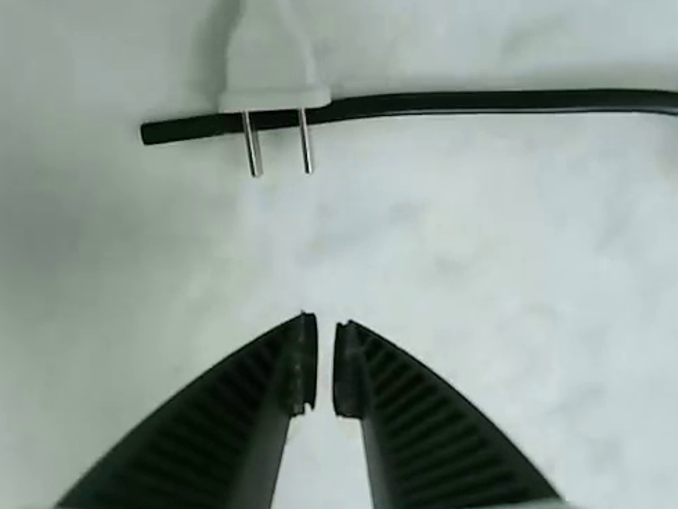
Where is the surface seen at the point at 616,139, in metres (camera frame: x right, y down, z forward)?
(0.066, -0.027, 0.147)

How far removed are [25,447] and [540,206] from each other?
0.164 m

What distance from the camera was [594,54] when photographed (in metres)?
0.140

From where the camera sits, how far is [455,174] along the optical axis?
0.152 metres

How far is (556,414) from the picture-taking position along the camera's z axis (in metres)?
0.180

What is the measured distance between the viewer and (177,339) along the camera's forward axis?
0.174m

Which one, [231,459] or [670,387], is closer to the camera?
[231,459]

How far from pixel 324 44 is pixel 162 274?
0.072 metres

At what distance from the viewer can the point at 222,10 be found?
0.140 m

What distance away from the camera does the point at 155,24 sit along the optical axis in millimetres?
141

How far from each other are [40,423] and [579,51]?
0.581 ft

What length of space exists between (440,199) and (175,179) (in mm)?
66

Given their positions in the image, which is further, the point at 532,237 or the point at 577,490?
the point at 577,490

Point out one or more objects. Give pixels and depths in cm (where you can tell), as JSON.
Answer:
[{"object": "black cable", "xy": [484, 101]}, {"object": "white plug", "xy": [269, 61], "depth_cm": 14.3}]

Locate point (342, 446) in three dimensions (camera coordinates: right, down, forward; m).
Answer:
(0.001, 0.057, 0.187)

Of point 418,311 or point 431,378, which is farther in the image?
point 418,311

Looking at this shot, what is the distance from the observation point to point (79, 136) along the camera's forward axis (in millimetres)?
152

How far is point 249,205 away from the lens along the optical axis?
15.7 cm
